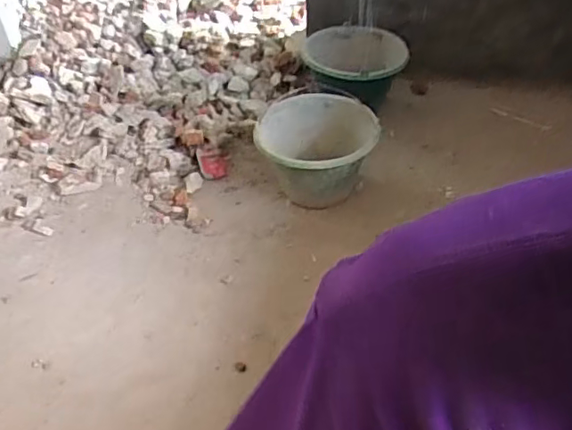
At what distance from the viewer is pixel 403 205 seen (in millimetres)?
1305

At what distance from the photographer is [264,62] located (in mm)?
1647

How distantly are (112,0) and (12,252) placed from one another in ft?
2.843

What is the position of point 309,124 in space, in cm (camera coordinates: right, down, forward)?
(5.5, -21.0, 128.0)

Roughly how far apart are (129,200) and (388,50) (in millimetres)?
801

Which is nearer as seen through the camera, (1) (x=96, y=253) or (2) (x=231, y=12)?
(1) (x=96, y=253)

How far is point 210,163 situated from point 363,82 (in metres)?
0.425

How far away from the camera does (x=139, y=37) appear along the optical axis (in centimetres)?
165.6

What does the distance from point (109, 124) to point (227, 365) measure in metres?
0.804

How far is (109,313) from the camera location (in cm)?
107.1

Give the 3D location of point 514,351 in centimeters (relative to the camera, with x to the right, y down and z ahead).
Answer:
(7.3, 4.4, 17.6)

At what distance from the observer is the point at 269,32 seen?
5.799 ft

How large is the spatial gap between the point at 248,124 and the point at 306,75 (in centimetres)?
26.3

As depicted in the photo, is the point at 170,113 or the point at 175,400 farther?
the point at 170,113

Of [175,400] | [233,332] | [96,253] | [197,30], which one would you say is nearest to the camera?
[175,400]

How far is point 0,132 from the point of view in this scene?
1.466 metres

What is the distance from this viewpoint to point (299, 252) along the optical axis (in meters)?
1.181

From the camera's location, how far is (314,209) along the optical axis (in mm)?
1267

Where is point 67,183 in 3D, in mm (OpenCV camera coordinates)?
(-534, -77, 1347)

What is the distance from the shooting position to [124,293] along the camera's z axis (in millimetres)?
1102

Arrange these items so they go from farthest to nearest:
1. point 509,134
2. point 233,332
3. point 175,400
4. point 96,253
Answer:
point 509,134
point 96,253
point 233,332
point 175,400

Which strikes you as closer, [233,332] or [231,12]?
[233,332]

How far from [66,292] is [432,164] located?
903mm
